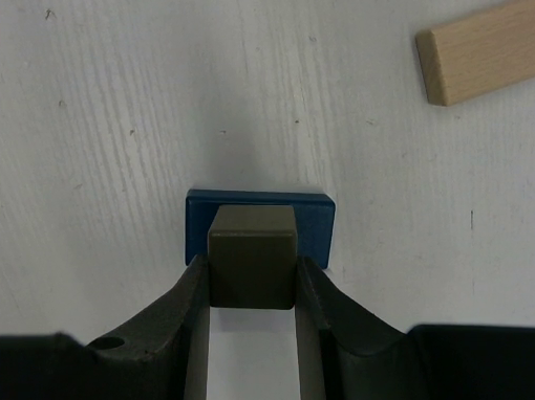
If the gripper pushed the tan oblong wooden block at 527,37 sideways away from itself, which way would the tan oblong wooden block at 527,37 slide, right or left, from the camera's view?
right
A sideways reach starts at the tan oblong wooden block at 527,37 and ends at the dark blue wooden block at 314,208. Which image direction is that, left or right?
left
